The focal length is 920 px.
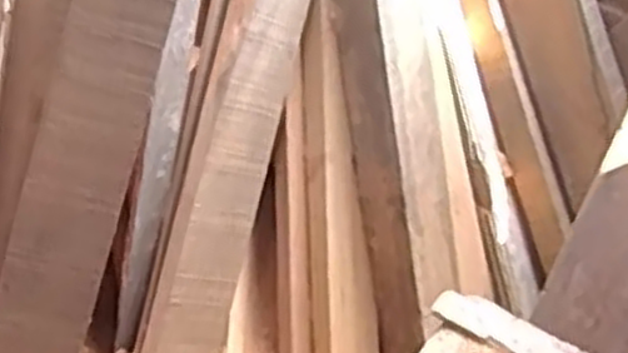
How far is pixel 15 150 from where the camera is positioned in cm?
102.2

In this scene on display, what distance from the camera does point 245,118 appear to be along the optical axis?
122.1 cm

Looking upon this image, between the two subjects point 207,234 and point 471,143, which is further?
point 471,143

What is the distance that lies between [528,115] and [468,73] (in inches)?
4.55

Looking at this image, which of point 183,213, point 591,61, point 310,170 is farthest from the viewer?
point 591,61

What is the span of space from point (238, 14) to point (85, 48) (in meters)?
0.237

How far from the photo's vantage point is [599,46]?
1.418 meters

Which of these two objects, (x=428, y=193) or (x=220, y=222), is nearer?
(x=220, y=222)

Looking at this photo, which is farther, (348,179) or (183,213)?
(348,179)

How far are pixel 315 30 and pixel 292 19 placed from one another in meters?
0.040

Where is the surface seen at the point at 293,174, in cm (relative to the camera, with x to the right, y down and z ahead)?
(-2.9, -0.3, 129.3)

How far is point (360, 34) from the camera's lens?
1266 mm

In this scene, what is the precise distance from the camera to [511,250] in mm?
1506

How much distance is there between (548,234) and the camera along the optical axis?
149.6cm

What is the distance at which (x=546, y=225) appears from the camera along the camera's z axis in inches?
58.76

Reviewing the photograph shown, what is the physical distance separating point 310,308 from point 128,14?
1.722ft

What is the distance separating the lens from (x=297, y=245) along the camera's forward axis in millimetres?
1319

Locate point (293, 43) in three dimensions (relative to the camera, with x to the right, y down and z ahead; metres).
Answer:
(-0.028, -0.182, 1.246)

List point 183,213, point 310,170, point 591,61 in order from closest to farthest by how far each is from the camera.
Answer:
point 183,213, point 310,170, point 591,61

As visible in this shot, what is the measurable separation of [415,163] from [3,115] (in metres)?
0.567

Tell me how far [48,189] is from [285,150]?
0.363 m

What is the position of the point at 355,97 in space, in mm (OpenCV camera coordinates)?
(59, -113, 1306)

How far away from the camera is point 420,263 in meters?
1.337
